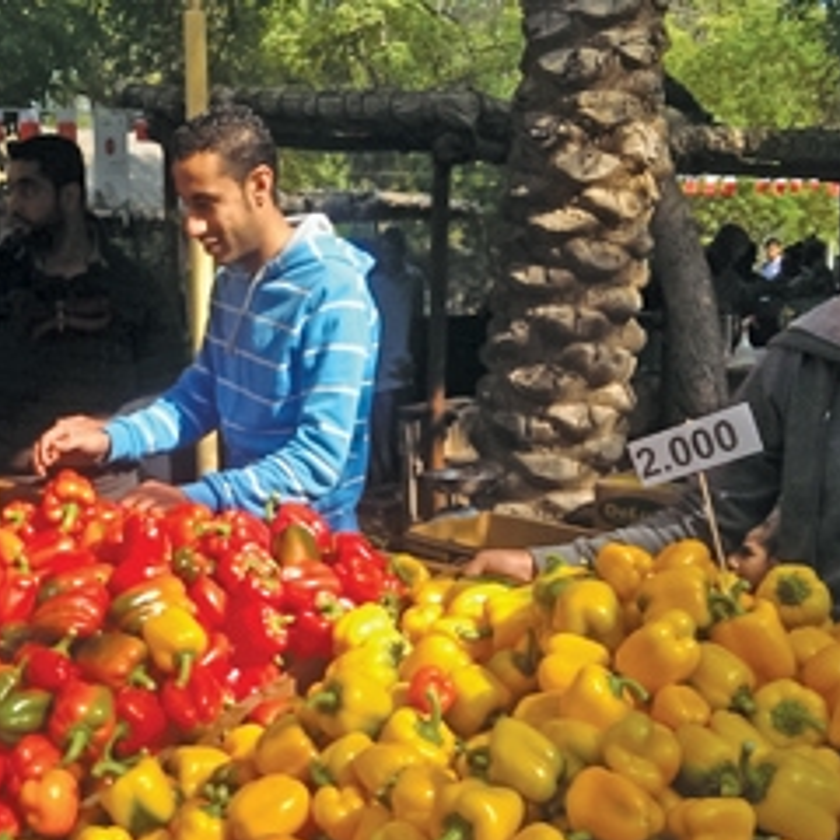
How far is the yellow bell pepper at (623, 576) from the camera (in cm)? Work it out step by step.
Edge pixels: (595, 557), (644, 581)
Physical size ≈ 9.2 cm
Size in the image = √((644 - 595)² + (581 - 557)²) = 55 px
Focal length ≈ 1450 px
Distance from the camera = focal length · physical size / size in the image = 1450 · 9.2 / 55 = 242.5 cm
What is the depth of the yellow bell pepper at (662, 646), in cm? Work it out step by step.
Edge pixels: (616, 671), (695, 625)
Physical size ≈ 13.5 cm
Size in the image = √((695 - 616)² + (671 - 625)²) = 91 px
Distance from the camera = focal length · physical size / size in the image = 1450 · 13.5 / 91 = 215.1 cm
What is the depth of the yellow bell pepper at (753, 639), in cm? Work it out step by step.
Edge pixels: (743, 611), (769, 681)
Physical size ≈ 11.1 cm
Size in the image = √((769 - 743)² + (681 - 611)²) = 75 px
Distance from the camera = focal length · physical size / size in the image = 1450 · 11.1 / 75 = 214.6 cm
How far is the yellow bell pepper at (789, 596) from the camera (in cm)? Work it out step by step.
Edge pixels: (755, 594), (830, 594)
Physical size ≈ 12.1 cm
Size in the image = 830 - 755 = 75 px
Distance from the camera = focal length · physical size / size in the image = 1450 · 12.1 / 75 = 233.9 cm
